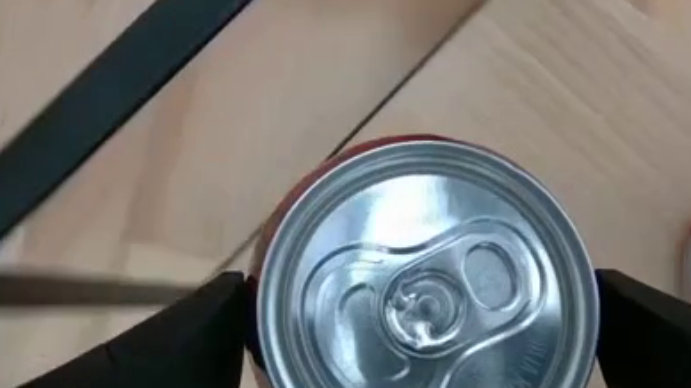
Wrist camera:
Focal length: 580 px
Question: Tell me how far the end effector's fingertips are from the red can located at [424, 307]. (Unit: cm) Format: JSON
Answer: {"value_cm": 2.0}

